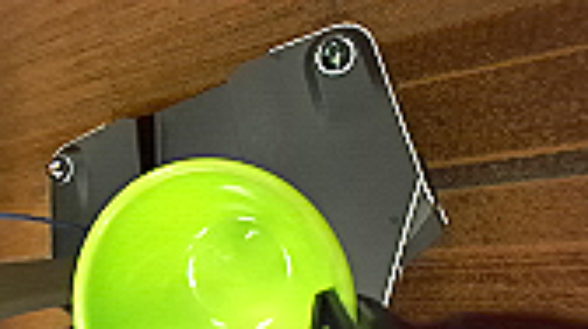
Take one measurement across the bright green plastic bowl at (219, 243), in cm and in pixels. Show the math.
True span: about 11.5 cm
Edge pixels: (85, 243), (337, 243)
Span in the image = 337 - 85 = 252 px
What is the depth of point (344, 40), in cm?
42.2
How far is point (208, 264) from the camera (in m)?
0.165
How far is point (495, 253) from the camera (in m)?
0.594
